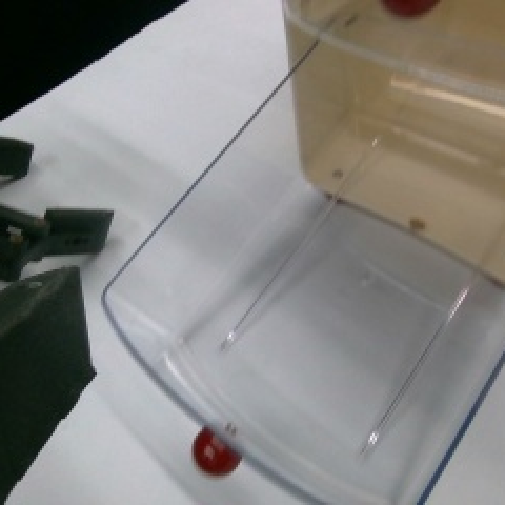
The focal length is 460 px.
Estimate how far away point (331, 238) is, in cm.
24.0
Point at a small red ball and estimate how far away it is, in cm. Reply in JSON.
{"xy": [215, 457], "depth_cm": 15.0}
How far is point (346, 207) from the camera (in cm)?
25.1
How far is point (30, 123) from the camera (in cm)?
33.4
